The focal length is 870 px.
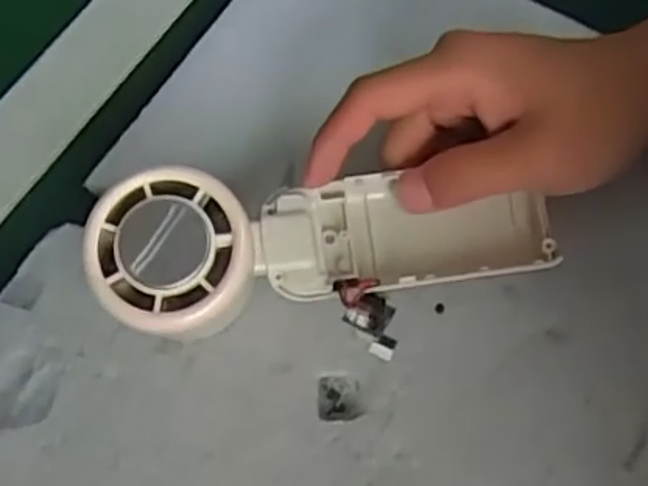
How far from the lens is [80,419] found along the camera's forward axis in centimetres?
33.1

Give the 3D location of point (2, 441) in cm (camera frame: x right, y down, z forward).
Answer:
(-11.7, 7.2, 32.9)

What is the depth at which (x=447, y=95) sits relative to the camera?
0.30 m

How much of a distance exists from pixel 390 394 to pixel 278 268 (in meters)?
0.07

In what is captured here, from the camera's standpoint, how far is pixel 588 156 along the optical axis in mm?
297

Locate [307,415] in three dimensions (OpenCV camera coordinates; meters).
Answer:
(-0.006, 0.063, 0.328)

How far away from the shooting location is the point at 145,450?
0.33m

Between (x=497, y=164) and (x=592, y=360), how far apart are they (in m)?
0.08

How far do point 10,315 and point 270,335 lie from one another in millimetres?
102

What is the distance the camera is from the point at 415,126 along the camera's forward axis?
0.32 m

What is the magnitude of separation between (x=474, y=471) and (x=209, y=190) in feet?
0.45

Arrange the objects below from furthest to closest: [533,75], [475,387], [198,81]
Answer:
[198,81] > [475,387] > [533,75]

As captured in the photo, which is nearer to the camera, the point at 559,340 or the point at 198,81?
the point at 559,340

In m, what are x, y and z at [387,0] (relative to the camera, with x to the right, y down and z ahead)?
(0.030, -0.114, 0.399)

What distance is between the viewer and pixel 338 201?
0.33 m

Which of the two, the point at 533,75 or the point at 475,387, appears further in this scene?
the point at 475,387

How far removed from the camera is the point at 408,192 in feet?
1.05

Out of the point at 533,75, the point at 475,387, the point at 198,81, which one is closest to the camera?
the point at 533,75

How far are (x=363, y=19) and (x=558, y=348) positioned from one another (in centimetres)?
17.6

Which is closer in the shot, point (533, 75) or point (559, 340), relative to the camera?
point (533, 75)

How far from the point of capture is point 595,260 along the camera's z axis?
1.086 feet

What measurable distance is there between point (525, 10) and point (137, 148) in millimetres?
181

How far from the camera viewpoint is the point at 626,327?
328 mm
